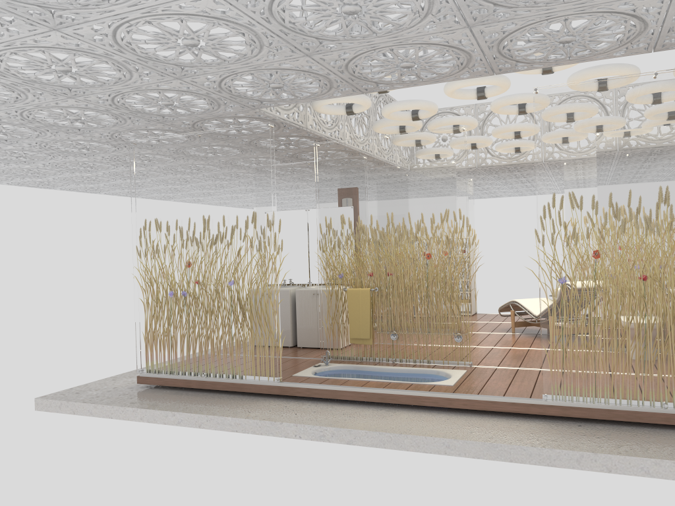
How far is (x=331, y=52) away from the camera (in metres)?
4.37

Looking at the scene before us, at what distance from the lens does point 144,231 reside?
6.47 m

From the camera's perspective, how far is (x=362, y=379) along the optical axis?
19.3 feet

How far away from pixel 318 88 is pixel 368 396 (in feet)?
9.53

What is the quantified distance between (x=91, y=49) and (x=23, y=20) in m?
0.57

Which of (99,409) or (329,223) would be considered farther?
(329,223)

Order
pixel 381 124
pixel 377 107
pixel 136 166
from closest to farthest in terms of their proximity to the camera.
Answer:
pixel 136 166 < pixel 381 124 < pixel 377 107

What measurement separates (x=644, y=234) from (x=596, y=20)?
169cm

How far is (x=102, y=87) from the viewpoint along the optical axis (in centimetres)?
508

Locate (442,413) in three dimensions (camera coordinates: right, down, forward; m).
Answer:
(0.93, 1.42, 5.18)

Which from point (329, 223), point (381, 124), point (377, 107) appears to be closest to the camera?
point (329, 223)

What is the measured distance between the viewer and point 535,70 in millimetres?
5757

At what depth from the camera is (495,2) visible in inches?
141

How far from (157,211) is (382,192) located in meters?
2.52

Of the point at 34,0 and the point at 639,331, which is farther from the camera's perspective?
the point at 639,331

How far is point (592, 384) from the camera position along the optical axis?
185 inches

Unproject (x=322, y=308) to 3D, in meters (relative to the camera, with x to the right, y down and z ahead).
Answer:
(-0.18, 0.67, 7.01)

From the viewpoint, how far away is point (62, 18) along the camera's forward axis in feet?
11.8

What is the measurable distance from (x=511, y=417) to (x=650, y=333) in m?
1.30

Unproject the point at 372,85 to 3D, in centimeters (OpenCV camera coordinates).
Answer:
(32, -153, 535)

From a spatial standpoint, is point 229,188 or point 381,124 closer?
point 229,188

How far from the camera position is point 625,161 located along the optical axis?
4588mm

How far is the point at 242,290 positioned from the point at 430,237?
2.14 meters
